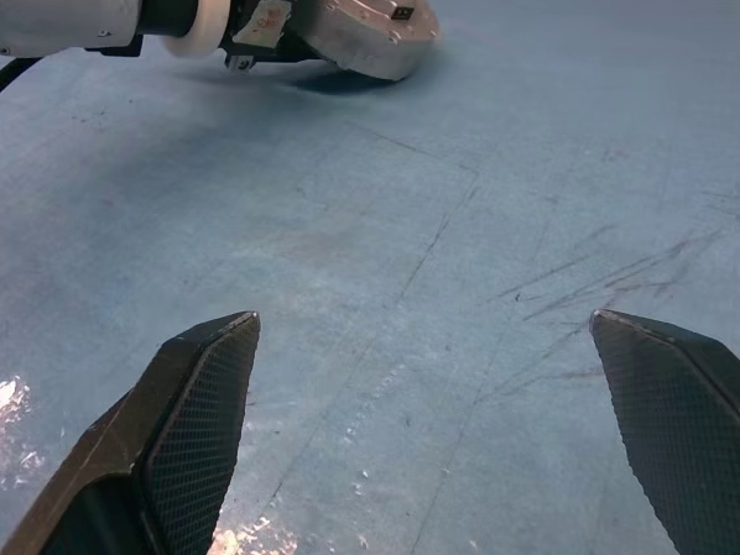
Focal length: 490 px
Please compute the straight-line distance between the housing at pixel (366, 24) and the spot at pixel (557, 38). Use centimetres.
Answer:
Best guess: 15.1 centimeters.
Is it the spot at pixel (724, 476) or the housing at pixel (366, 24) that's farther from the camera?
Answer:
Farther: the housing at pixel (366, 24)
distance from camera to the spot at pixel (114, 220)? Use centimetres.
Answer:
Somewhere near 20.9 centimeters.
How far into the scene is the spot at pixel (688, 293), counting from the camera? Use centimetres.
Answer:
Around 16.8 centimeters.
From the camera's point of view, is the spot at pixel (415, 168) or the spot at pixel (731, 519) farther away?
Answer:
The spot at pixel (415, 168).
